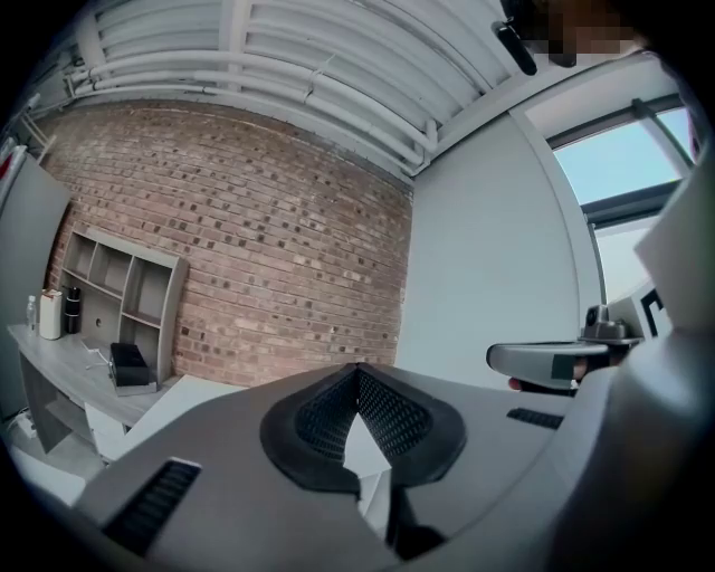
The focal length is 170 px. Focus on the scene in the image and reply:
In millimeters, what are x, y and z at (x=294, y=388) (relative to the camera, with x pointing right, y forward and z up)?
(-31, 75, -53)

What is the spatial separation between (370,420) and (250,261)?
36.14 inches

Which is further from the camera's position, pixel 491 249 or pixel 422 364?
pixel 422 364

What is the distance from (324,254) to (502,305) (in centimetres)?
102.6

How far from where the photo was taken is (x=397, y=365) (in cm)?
114.9

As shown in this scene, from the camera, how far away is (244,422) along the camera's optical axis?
45 mm

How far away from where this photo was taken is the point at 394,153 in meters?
1.139

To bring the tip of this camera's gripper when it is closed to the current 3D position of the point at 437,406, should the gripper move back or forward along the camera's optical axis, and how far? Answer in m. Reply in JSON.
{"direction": "back", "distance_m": 0.053}

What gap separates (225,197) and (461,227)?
1463 millimetres

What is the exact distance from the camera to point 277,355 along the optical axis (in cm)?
81.1

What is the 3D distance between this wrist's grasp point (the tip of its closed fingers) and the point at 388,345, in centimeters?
113.6

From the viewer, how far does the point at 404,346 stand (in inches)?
45.15

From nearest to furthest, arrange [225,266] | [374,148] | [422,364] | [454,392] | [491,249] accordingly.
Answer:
[454,392] < [225,266] < [491,249] < [422,364] < [374,148]

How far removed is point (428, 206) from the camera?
1280 millimetres

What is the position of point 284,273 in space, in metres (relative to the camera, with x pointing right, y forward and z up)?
(-0.386, 0.872, 0.059)

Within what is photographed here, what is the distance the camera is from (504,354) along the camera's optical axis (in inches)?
4.47

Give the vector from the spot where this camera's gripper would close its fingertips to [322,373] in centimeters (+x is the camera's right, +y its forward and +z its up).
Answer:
(-2.8, -1.5, -0.1)

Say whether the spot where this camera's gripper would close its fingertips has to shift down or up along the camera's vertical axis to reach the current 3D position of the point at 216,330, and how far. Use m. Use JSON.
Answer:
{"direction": "down", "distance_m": 0.174}

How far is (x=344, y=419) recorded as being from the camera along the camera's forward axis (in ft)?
0.287

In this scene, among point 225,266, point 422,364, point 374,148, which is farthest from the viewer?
point 374,148

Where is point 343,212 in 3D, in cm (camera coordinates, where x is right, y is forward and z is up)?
(-8.1, 108.0, 47.9)

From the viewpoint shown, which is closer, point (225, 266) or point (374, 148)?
point (225, 266)

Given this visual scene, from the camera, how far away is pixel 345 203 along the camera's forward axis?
1094 mm

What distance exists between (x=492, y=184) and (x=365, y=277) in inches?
42.24

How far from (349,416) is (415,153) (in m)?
1.522

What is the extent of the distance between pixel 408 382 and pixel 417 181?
5.962 ft
